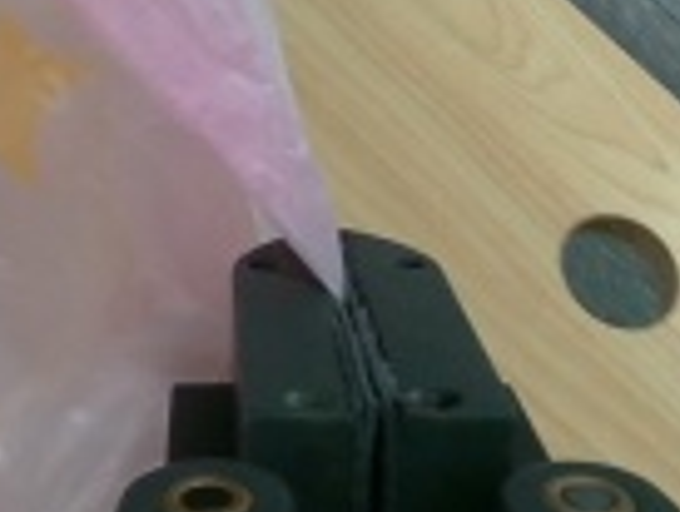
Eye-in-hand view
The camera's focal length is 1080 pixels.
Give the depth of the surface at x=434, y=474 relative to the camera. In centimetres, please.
8.3 centimetres
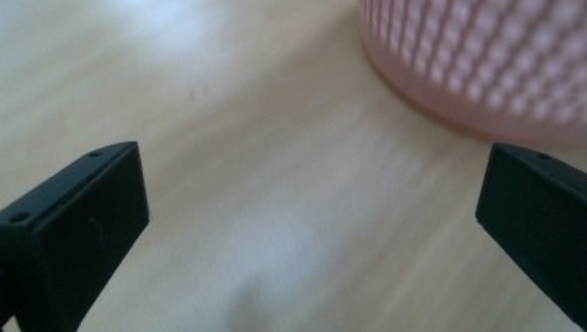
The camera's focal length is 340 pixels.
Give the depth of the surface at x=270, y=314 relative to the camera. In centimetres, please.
15.6 centimetres
